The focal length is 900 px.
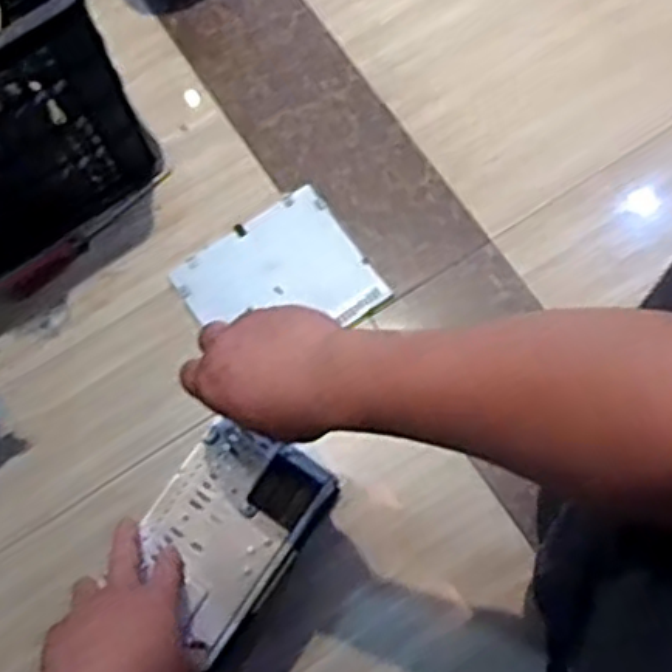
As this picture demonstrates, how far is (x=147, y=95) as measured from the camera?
1.029 metres

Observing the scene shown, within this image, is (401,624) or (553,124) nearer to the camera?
(401,624)

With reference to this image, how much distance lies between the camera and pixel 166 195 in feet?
3.234

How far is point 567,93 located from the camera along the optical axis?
0.999m

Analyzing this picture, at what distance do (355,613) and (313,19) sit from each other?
65.3 centimetres

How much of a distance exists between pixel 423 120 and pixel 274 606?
1.743 ft

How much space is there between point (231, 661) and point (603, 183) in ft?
1.994

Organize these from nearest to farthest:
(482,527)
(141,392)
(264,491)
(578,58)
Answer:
(264,491), (482,527), (141,392), (578,58)

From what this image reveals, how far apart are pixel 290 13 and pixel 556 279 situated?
0.436m

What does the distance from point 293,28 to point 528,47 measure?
0.267 metres

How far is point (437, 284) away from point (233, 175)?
257mm

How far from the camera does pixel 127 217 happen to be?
0.968 m

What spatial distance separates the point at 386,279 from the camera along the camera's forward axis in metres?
0.909

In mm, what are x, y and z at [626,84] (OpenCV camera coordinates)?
(326, -282, 1011)

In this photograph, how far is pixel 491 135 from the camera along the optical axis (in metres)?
0.979

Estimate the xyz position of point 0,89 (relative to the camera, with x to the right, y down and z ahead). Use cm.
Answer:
(-28.3, -20.8, 77.1)

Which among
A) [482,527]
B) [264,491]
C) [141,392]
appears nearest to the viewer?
[264,491]

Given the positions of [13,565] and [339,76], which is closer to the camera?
[13,565]

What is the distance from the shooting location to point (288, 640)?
828 millimetres

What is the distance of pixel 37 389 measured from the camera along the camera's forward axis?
908 millimetres

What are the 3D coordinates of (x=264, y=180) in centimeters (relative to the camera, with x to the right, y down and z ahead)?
(-7.7, -16.7, 97.4)

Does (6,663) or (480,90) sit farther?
(480,90)

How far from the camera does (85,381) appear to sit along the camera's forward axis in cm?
91.6
